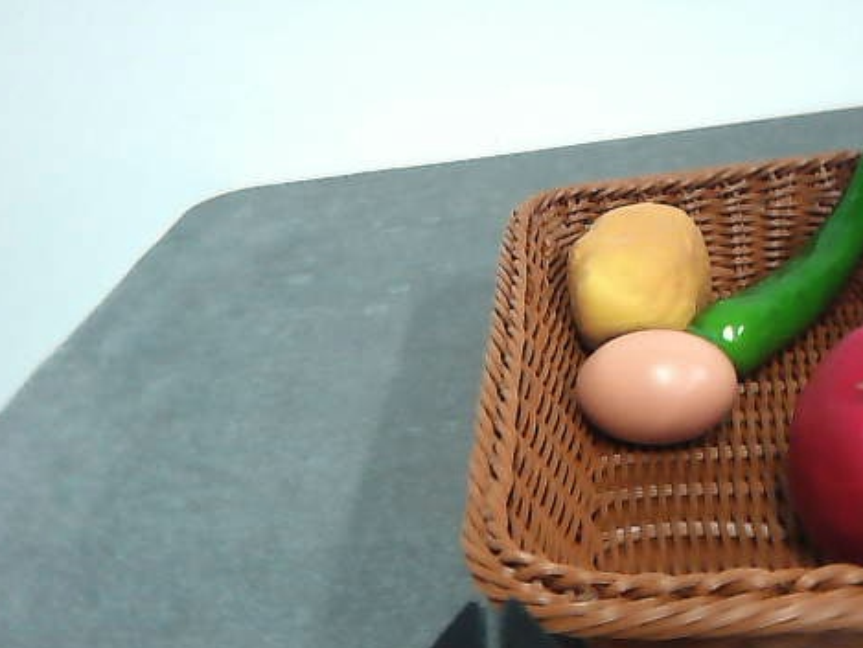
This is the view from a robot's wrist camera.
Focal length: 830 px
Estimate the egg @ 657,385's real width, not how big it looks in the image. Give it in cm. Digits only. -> 6
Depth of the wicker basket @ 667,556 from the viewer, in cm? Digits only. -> 28
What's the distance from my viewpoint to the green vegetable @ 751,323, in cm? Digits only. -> 34
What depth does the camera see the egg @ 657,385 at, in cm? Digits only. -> 30
